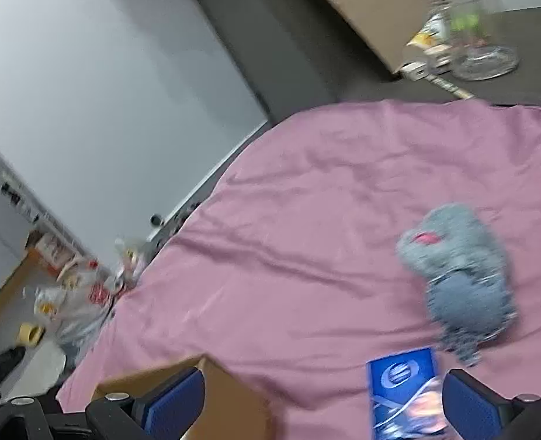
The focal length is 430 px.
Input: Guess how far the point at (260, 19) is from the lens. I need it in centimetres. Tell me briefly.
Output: The point at (260, 19) is at a depth of 144.0 centimetres.
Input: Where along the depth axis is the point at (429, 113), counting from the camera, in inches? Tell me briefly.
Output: Measured from the camera, the point at (429, 113) is 21.5 inches away.
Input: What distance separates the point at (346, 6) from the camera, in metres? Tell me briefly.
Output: The camera is separated from the point at (346, 6) by 0.763 metres.
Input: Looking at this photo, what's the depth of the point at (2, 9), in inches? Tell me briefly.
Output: In camera coordinates, the point at (2, 9) has a depth of 44.7 inches.
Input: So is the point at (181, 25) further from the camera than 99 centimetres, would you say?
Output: yes
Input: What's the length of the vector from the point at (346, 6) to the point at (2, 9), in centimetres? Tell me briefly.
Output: The 3D distance between the point at (346, 6) and the point at (2, 9) comes to 114.9 centimetres.
